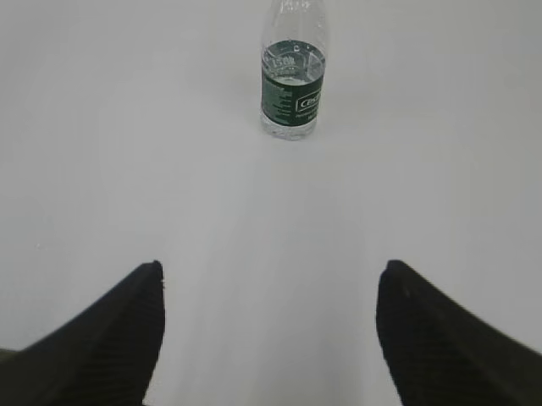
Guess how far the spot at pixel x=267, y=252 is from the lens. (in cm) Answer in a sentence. The distance between the lens and the spot at pixel x=267, y=252 is 36.3 centimeters.
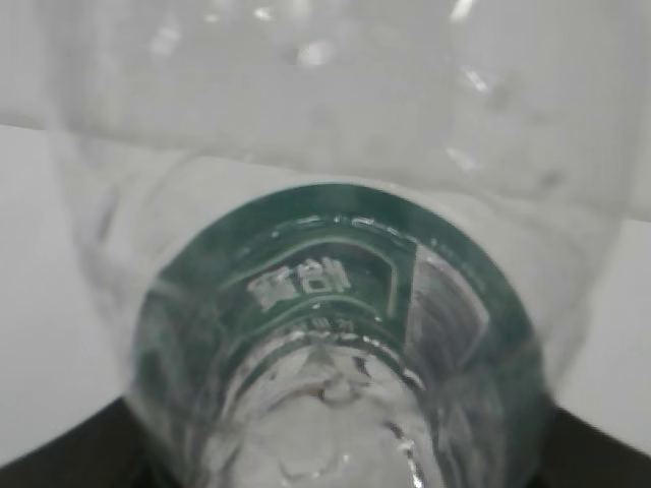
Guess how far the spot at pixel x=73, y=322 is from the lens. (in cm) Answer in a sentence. The distance between the lens and the spot at pixel x=73, y=322 is 34.5 centimeters.
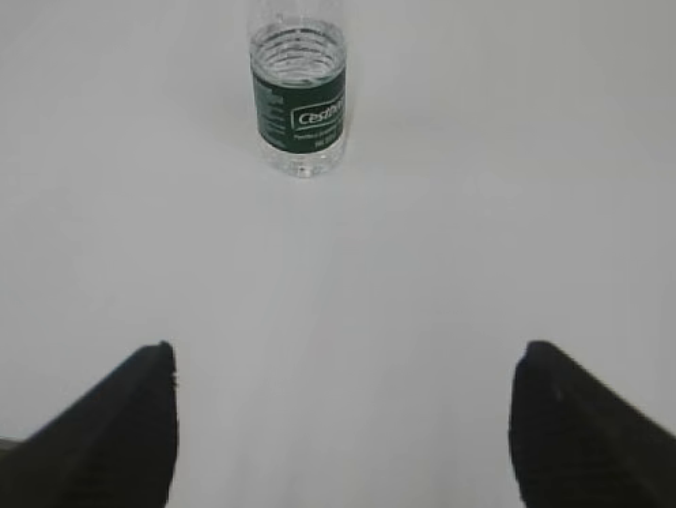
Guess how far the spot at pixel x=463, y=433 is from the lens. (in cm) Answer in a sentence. The distance between the lens and the spot at pixel x=463, y=433 is 34.6 centimeters.
